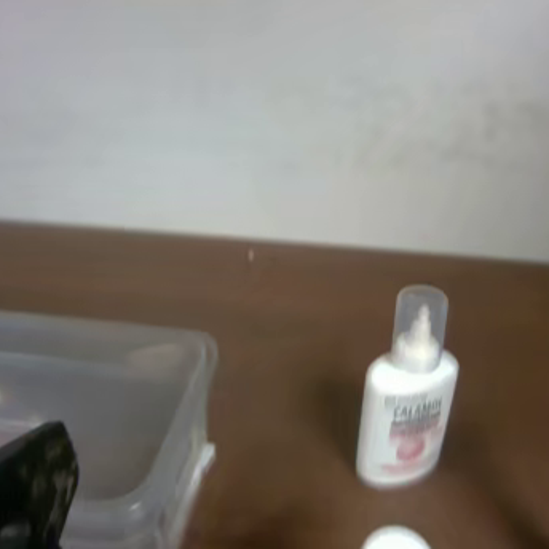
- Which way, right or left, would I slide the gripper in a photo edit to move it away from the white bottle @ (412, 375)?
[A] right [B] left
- B
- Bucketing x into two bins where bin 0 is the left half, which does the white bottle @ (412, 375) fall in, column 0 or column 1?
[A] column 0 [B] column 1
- B
